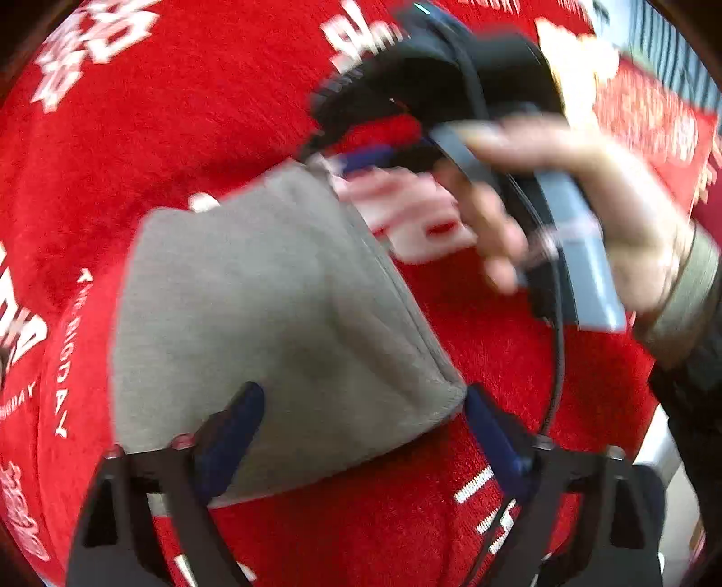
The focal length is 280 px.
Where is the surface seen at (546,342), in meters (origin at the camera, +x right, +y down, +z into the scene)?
(0.132, 0.024, 0.169)

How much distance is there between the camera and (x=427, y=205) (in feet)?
0.870

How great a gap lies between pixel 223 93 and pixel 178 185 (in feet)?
0.424

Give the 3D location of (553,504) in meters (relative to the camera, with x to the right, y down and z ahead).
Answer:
(0.046, 0.047, 0.043)

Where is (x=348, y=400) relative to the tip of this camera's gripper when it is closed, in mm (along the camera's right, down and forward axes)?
(-8, 15, 14)

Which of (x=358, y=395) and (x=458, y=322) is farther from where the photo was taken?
(x=458, y=322)

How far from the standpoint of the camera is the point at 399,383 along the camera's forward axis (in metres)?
0.146

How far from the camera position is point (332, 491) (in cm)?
12.8

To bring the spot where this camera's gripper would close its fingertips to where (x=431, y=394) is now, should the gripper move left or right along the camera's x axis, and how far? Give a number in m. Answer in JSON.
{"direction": "right", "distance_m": 0.036}

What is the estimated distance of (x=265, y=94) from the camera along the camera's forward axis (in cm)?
24.2

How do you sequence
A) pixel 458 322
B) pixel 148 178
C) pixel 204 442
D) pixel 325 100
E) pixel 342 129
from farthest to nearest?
pixel 148 178
pixel 458 322
pixel 342 129
pixel 325 100
pixel 204 442

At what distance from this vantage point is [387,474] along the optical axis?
13.3 centimetres

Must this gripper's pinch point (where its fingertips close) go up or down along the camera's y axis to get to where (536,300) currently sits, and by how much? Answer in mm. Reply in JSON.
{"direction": "up", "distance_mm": 38}

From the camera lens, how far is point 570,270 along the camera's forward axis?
0.271 ft

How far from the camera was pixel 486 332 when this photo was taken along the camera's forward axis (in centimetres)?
17.7

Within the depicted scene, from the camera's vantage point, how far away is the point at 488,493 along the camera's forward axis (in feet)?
0.406

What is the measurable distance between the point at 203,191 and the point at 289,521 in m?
0.382

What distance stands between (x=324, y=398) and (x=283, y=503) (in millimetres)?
67

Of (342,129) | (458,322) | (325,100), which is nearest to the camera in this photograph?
(325,100)

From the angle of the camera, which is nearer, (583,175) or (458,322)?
(583,175)

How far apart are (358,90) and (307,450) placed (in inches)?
7.17

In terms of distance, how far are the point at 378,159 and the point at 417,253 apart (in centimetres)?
8.2

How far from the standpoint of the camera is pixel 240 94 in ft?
0.756

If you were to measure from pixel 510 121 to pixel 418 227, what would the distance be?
6.29 inches

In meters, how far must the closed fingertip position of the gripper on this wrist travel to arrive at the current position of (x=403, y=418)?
0.033

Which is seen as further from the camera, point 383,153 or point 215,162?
point 215,162

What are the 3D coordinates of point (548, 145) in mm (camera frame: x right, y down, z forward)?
(69, -61, 73)
